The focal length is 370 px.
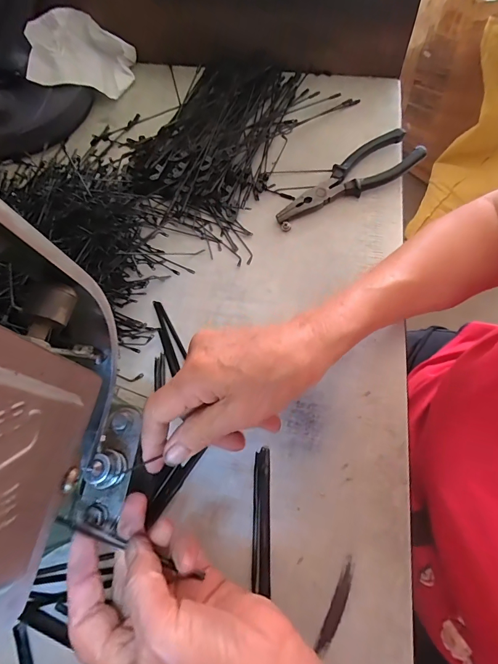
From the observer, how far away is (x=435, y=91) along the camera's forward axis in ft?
3.117

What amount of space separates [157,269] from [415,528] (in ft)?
1.085

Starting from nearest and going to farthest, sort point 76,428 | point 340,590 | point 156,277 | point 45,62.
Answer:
1. point 76,428
2. point 340,590
3. point 156,277
4. point 45,62

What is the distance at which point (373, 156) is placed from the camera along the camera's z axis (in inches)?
15.44

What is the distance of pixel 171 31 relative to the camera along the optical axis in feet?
1.454

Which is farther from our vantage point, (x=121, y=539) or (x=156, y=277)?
(x=156, y=277)

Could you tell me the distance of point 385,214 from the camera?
14.77 inches

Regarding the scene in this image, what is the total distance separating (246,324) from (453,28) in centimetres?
95.1

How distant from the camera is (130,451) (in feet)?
0.946

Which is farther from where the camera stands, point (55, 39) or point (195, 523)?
point (55, 39)

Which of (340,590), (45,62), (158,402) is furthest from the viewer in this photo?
(45,62)

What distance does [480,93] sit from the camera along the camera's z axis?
0.963m

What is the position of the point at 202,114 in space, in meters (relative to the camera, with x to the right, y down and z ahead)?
(-0.055, -0.258, 0.409)

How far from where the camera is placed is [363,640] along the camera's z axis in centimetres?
27.3

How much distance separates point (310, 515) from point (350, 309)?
158mm

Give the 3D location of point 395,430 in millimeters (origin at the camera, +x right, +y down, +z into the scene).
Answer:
(120, 77, 308)

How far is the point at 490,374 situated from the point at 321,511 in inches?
6.19

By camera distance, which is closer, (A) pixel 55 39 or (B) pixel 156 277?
(B) pixel 156 277

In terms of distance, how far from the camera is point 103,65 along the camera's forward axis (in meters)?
0.453

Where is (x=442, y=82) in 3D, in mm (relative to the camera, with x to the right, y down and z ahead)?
(547, -704, 919)

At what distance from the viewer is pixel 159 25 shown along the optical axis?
1.442 ft

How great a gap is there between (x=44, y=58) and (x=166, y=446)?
478 millimetres

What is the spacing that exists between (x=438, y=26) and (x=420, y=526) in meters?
0.992
